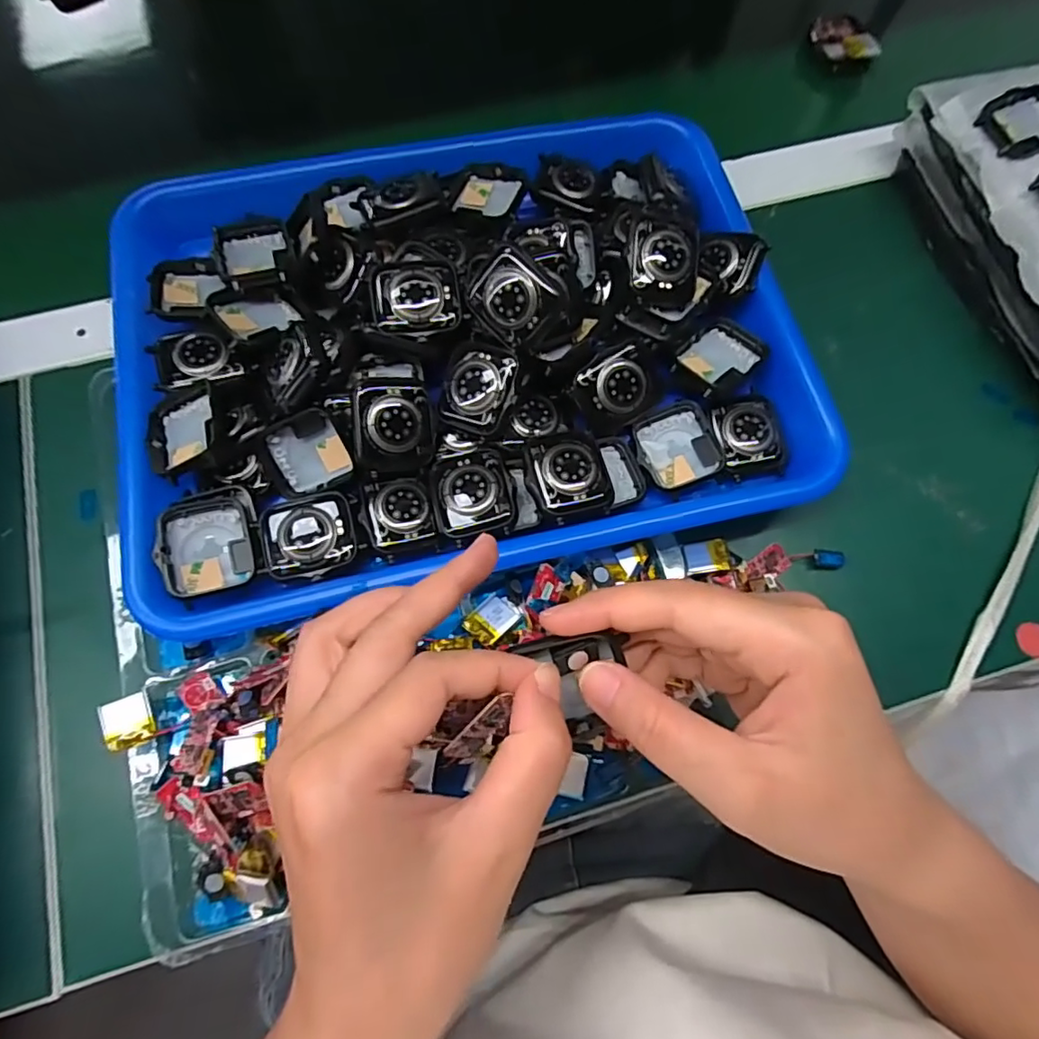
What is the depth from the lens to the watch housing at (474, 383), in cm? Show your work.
Edge pixels: (496, 346), (464, 430)
Actual size across the line of sight ≈ 4.1 cm
Size in the image = √((496 − 464)² + (430 − 346)²) = 90 px
Focal length ≈ 580 px
Depth = focal length × actual size / size in the image = 580 × 4.1 / 90 = 26.4 cm
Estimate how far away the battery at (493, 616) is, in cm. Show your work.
Edge pixels: (471, 637), (512, 601)
Actual size across the line of sight ≈ 2.4 cm
Size in the image = √((512 − 471)² + (637 − 601)²) = 55 px
Depth = focal length × actual size / size in the image = 580 × 2.4 / 55 = 25.3 cm
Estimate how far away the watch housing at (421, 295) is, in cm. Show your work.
Edge pixels: (371, 299), (460, 299)
Actual size across the line of sight ≈ 4.1 cm
Size in the image = 460 − 371 = 89 px
Depth = focal length × actual size / size in the image = 580 × 4.1 / 89 = 26.7 cm
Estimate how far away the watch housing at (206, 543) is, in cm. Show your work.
Edge pixels: (206, 493), (206, 595)
Actual size across the line of sight ≈ 4.5 cm
Size in the image = 595 − 493 = 102 px
Depth = focal length × actual size / size in the image = 580 × 4.5 / 102 = 25.6 cm
